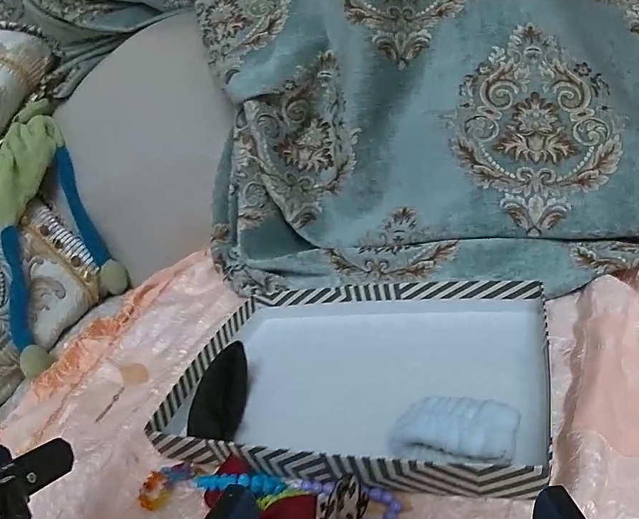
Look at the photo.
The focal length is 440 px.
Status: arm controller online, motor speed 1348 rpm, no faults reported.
**So how far away from us is the teal patterned blanket at pixel [492, 81] in this picture, in centimeters?**
In camera coordinates, the teal patterned blanket at pixel [492, 81] has a depth of 48.8 cm.

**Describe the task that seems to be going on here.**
A robot or hand-held gripper seems to be sorting small soft accessories into or out of a shallow box.

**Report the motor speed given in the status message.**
1348 rpm

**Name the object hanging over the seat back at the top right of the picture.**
It is a teal fabric cover or blanket with an ornate brown and cream pattern.

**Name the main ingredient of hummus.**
Chickpeas

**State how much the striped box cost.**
Can't tell from the photo.

**farther from camera: the light-blue scrunchie at pixel [455, 432] than the black scrunchie at pixel [223, 395]?**
no

